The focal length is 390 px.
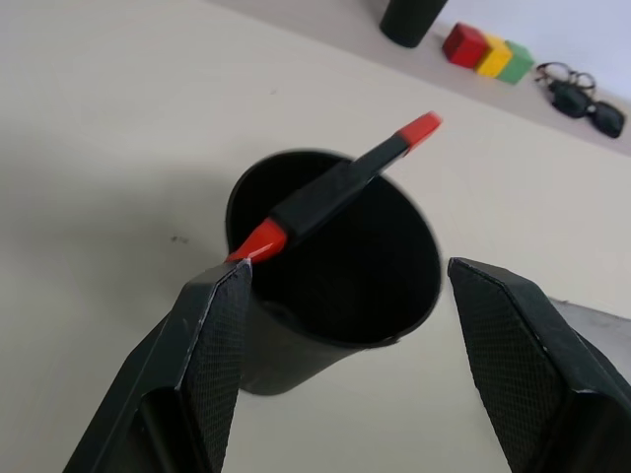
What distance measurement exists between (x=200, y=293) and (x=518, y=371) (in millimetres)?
60

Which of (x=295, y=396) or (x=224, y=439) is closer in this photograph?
(x=224, y=439)

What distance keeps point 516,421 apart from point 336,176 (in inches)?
4.23

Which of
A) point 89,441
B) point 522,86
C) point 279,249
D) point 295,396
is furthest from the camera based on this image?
point 522,86

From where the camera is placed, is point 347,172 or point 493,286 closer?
point 493,286

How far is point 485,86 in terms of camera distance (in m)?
0.553

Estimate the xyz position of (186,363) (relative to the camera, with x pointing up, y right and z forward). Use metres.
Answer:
(-0.019, -0.020, 0.061)

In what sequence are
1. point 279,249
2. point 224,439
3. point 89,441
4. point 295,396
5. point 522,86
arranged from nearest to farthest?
point 89,441
point 224,439
point 279,249
point 295,396
point 522,86

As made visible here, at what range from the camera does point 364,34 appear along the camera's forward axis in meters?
0.496

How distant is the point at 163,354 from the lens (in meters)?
0.063

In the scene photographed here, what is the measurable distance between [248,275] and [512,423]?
7.1 centimetres

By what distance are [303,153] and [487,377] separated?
0.379 ft

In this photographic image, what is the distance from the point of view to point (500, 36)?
2.119 feet

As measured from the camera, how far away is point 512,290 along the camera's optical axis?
0.075m

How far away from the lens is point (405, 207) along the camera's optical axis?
178 mm

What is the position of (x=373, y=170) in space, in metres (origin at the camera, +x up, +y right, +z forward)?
(0.029, 0.024, 0.165)

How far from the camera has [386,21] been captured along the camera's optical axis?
1.688 ft

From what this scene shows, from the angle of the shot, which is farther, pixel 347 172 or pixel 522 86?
pixel 522 86

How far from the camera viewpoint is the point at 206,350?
0.068 meters

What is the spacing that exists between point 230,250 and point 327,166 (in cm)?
6.5

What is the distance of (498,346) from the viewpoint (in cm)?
7.7

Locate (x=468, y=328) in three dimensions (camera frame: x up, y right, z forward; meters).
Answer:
(-0.022, 0.037, 0.095)
